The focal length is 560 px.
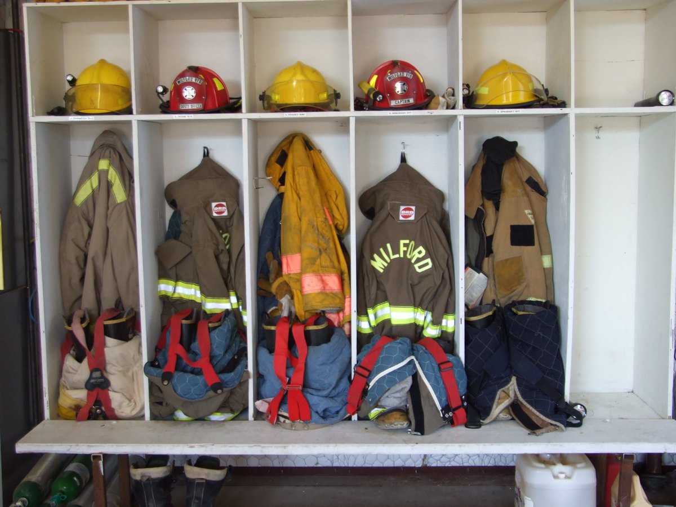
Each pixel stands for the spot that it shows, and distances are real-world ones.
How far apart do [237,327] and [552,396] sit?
1458 mm

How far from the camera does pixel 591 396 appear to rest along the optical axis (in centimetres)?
279

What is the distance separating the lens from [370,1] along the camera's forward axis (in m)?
2.46

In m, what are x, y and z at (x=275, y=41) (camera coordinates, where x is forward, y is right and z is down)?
(2.74, -0.31, -1.03)

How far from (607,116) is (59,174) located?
2.64 meters

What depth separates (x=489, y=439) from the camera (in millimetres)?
2322

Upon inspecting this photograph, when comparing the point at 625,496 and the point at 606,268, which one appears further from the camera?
the point at 606,268

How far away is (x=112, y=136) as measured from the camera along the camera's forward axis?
2.66 m

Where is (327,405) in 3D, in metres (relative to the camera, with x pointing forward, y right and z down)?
(2.44, -0.05, 0.66)

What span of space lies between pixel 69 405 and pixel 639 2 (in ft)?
10.5

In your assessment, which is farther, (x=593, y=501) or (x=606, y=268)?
(x=606, y=268)

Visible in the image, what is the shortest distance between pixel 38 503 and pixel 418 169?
2.29 metres

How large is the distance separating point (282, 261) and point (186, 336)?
0.54 metres

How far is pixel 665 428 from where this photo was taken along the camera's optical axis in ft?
7.98

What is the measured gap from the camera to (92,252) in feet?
8.54

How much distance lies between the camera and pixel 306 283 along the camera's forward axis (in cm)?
248

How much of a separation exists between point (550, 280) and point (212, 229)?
160cm

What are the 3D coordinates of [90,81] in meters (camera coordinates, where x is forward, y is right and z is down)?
(2.50, -1.10, -0.77)

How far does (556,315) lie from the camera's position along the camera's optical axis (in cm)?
254

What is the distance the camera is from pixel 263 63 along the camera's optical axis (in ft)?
9.02
